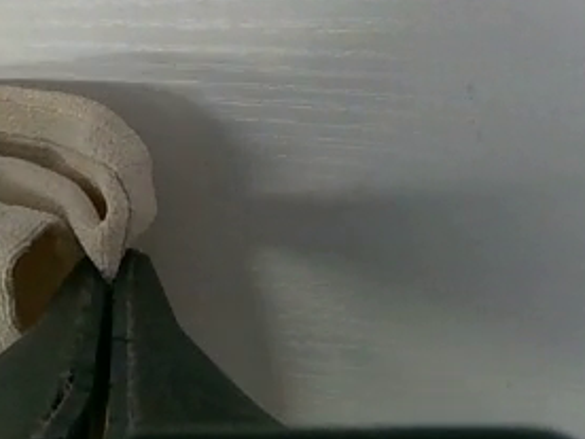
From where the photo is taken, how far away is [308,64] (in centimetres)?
14.5

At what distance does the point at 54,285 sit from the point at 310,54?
6.1 centimetres

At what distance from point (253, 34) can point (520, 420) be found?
83 millimetres

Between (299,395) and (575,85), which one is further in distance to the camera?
(299,395)

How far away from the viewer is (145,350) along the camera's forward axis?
9.6 centimetres

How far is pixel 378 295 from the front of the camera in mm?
158

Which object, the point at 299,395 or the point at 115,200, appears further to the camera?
the point at 299,395

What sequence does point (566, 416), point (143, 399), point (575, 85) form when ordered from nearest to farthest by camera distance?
point (143, 399) → point (575, 85) → point (566, 416)

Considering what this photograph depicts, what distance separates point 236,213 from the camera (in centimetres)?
16.1

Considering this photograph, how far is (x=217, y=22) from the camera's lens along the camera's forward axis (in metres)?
0.147

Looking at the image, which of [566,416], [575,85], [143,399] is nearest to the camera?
[143,399]

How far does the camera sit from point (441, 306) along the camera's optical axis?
15.5 cm

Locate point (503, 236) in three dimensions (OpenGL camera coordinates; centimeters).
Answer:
(3.4, -0.3, -14.7)

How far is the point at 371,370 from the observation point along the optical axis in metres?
0.165

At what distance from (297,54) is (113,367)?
0.071 meters

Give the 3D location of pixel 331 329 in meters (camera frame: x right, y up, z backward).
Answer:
(0.007, -0.021, -0.164)

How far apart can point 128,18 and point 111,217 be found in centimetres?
3.9

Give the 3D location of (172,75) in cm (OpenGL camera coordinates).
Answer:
(-2.2, 2.7, -15.3)

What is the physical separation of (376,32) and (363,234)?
3.6 centimetres

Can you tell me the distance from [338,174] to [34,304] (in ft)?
0.190

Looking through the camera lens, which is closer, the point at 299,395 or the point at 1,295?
the point at 1,295

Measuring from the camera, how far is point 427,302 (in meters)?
0.156

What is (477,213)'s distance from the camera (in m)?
0.146
